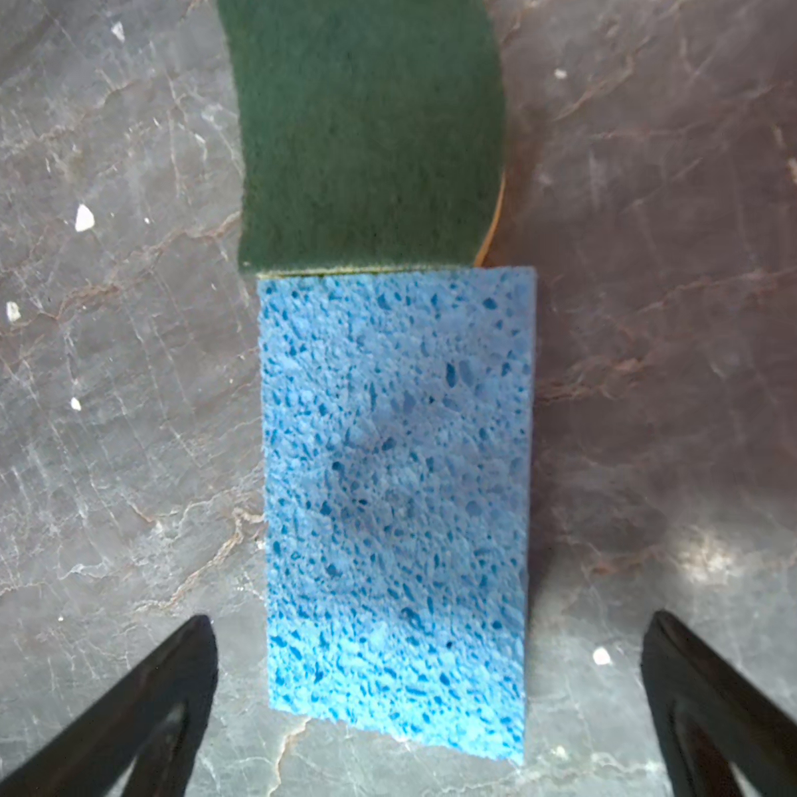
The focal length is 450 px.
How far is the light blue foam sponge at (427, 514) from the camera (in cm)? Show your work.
True span ≈ 7.4 cm
Endpoints: (266, 514), (527, 514)
Span in pixels = 527 - 266 = 261 px
Depth = focal length × true span / span in pixels = 450 × 7.4 / 261 = 12.8 cm
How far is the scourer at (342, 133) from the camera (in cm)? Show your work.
True span ≈ 6.6 cm
Endpoints: (241, 137), (504, 127)
Span in pixels = √((504 - 241)² + (137 - 127)²) = 263 px
Depth = focal length × true span / span in pixels = 450 × 6.6 / 263 = 11.3 cm
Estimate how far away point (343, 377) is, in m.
0.123
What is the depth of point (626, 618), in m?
0.123
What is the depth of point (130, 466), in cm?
16.3
